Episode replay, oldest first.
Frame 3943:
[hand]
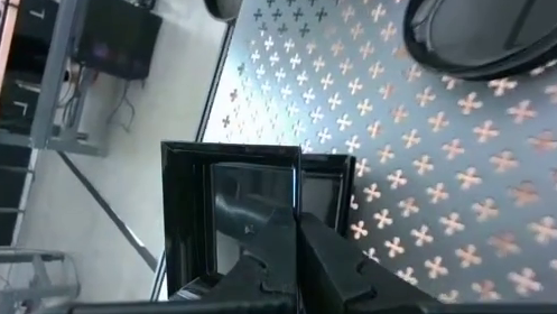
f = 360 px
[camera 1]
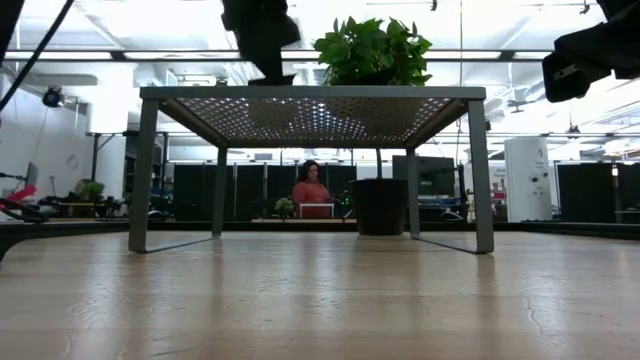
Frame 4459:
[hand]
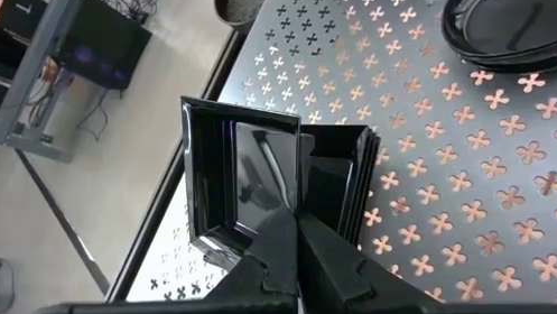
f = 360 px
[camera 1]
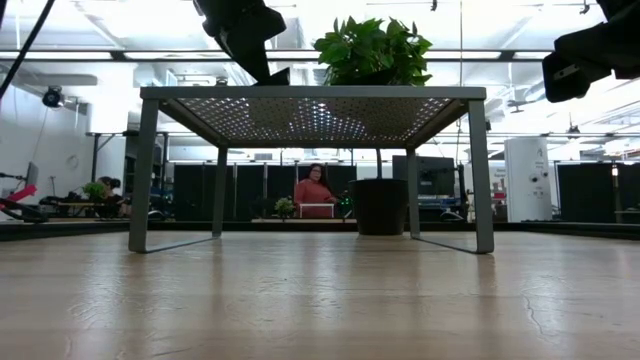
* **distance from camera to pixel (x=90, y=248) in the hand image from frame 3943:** 9.2 ft
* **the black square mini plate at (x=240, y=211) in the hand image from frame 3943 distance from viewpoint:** 0.5 ft
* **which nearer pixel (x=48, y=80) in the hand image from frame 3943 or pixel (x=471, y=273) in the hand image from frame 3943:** pixel (x=471, y=273) in the hand image from frame 3943
